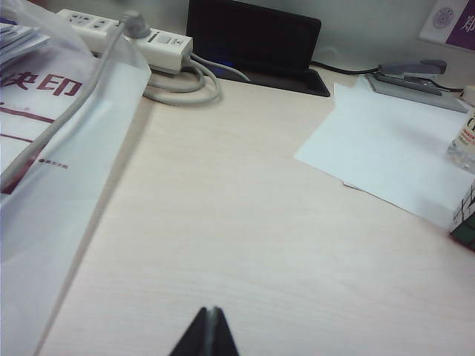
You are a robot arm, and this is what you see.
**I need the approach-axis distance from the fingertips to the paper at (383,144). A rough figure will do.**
approx. 36 centimetres

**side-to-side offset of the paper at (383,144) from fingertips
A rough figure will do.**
right 20 centimetres

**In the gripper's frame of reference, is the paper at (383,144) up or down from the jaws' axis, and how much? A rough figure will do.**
down 10 centimetres

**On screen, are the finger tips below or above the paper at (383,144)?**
below

